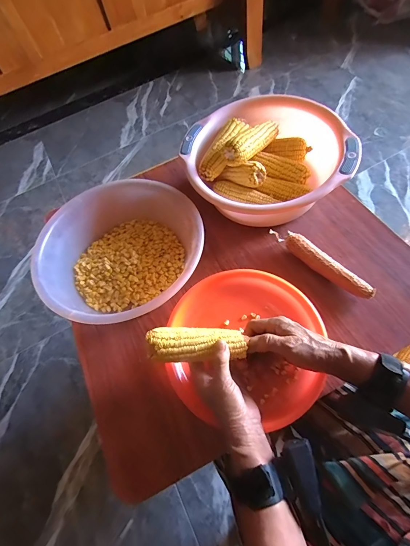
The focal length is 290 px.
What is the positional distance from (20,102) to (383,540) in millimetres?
2313

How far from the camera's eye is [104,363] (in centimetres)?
47.4

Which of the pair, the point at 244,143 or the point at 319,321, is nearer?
the point at 319,321

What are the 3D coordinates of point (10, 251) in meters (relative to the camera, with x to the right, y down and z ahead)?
(-0.795, -0.087, 1.199)

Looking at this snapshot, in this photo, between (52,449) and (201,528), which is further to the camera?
(52,449)

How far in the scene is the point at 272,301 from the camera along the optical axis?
0.482 m

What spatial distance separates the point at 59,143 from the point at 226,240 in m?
1.357

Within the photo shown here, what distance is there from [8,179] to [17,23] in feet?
2.099

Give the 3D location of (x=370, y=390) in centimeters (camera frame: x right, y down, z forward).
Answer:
(20.4, 14.5, 36.1)

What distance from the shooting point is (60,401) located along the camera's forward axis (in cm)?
87.1

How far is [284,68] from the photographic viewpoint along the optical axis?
5.864 feet

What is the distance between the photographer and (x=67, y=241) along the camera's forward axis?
1.771 ft

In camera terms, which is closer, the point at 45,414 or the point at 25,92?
the point at 45,414

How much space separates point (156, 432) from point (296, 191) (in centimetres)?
46.5

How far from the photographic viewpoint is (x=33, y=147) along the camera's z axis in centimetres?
150.8

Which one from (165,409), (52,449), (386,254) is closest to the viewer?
(165,409)

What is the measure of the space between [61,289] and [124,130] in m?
1.309

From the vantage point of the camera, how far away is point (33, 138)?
1590 millimetres

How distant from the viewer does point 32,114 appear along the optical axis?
69.60 inches

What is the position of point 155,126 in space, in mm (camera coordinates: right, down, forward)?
(-258, -769, 1536)

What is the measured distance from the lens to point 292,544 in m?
0.297

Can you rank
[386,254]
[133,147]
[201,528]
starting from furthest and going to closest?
[133,147]
[201,528]
[386,254]

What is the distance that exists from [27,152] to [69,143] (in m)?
0.228
